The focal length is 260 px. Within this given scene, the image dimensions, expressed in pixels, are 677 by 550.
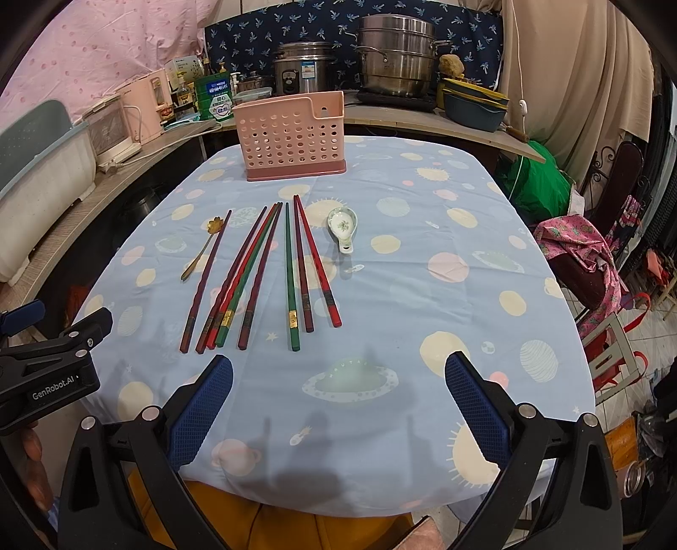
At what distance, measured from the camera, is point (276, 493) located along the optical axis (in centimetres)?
14.0

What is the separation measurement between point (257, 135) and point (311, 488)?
0.48 m

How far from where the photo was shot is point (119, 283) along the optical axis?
28.1 cm

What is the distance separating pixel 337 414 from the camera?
18.3 cm

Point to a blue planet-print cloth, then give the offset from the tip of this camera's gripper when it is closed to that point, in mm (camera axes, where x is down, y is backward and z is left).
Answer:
(423,296), offset (-24, -125, -82)

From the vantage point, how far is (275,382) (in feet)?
0.66

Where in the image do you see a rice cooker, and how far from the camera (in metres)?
(303, 68), 0.721 metres

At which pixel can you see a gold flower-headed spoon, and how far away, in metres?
(202, 250), 0.318 metres

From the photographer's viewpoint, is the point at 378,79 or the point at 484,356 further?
the point at 378,79

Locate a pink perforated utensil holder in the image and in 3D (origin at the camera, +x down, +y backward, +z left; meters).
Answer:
[292, 136], at (-0.246, -0.381, 0.079)

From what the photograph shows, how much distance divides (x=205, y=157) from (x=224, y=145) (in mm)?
128

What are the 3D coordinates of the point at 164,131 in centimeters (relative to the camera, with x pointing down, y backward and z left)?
(-52.4, -63.2, 60.1)

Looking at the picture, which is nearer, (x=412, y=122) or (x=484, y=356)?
(x=484, y=356)

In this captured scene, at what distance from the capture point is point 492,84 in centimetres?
73.4

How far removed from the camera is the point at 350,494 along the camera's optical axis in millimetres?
141

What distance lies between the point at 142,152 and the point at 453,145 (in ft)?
3.02

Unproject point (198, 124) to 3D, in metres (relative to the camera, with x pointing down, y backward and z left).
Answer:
(-0.512, -0.632, 0.453)

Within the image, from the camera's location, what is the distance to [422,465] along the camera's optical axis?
152 millimetres

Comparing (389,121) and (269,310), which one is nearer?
(269,310)

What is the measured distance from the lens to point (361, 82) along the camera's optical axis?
758mm

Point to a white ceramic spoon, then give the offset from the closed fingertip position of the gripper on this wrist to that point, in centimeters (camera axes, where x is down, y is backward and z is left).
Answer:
(344, 229), offset (-10.6, -19.7, -0.4)

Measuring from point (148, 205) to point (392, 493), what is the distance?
0.84m
